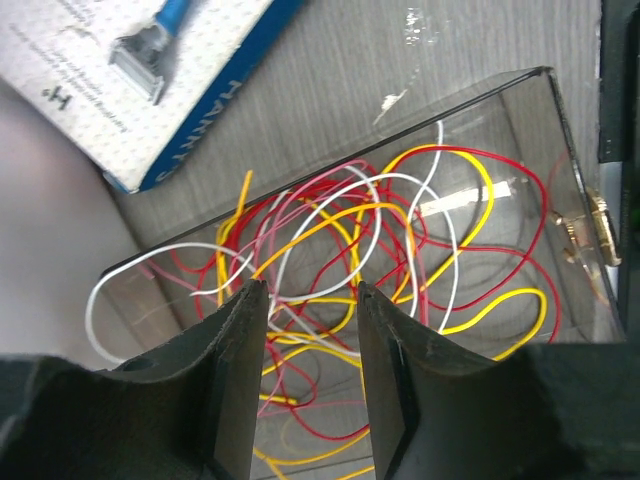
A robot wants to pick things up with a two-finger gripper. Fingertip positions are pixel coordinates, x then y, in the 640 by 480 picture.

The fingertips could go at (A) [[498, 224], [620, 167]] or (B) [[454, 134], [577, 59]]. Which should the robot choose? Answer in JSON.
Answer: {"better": "A", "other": "off_balance"}

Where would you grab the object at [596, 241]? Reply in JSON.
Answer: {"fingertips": [[522, 218], [596, 180]]}

